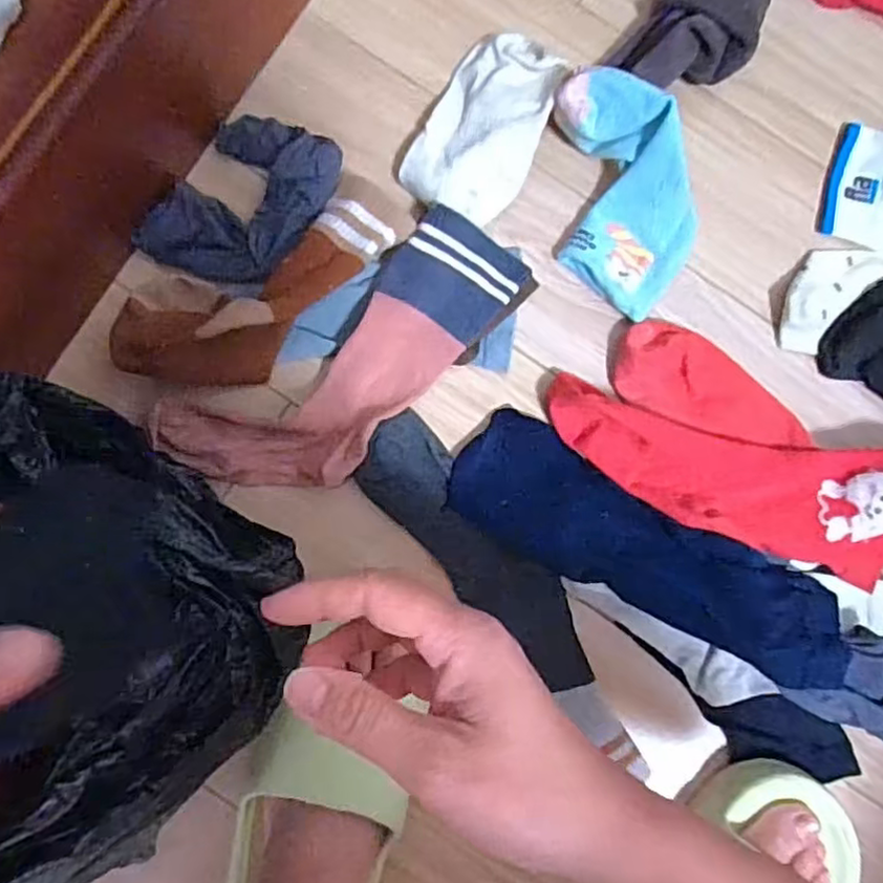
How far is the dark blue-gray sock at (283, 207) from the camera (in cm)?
49.2
